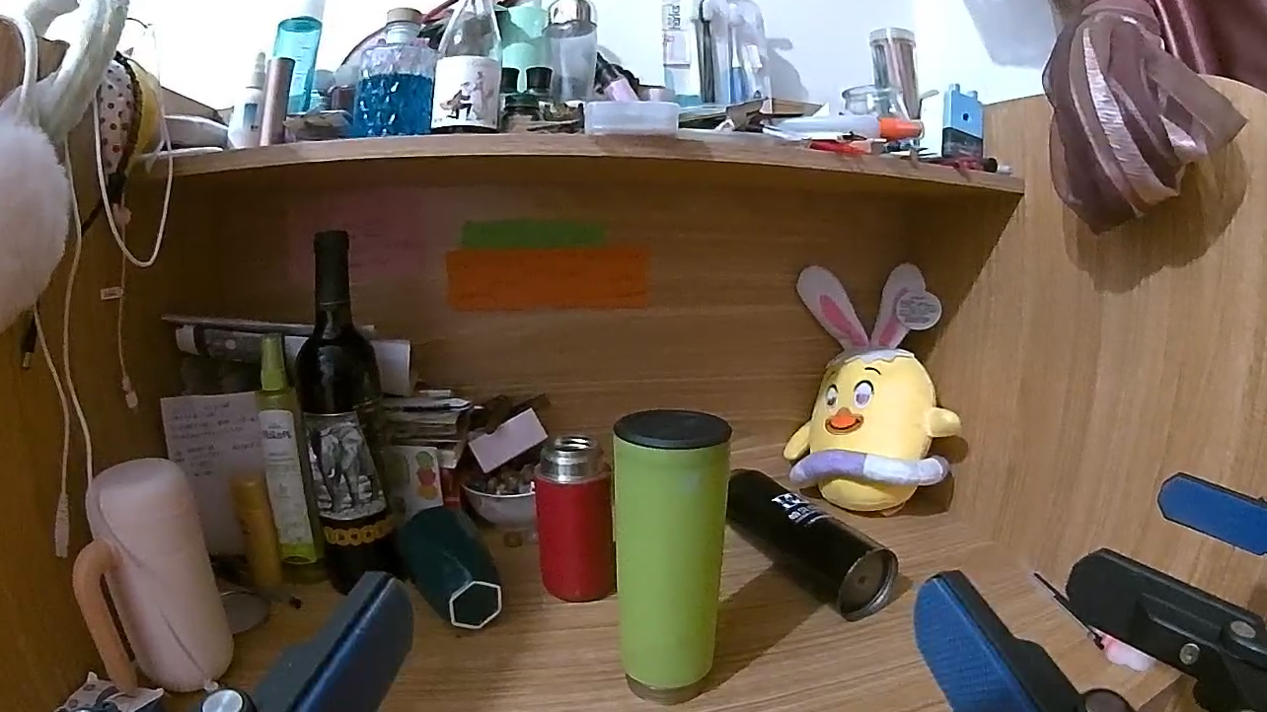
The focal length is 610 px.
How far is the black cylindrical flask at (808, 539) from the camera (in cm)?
50.4
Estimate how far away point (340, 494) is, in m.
0.416
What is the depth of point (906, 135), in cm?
47.4
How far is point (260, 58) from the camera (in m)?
0.365
